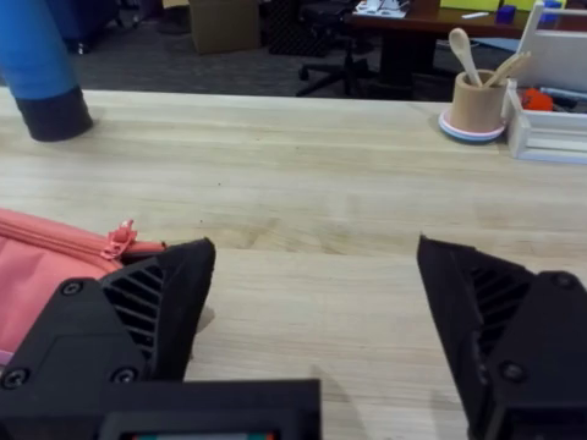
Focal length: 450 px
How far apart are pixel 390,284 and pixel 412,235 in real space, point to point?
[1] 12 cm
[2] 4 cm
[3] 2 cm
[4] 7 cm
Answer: 4
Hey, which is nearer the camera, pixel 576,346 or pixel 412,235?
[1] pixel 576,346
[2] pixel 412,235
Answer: 1
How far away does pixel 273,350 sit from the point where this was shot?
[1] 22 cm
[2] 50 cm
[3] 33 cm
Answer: 3
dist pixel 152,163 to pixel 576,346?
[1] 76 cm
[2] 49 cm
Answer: 2
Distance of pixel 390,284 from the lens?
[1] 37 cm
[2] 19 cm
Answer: 1
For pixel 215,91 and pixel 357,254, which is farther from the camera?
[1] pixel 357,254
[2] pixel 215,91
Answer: 2
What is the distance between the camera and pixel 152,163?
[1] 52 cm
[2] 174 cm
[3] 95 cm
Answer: 1
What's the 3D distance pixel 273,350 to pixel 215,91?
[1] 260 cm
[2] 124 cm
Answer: 1
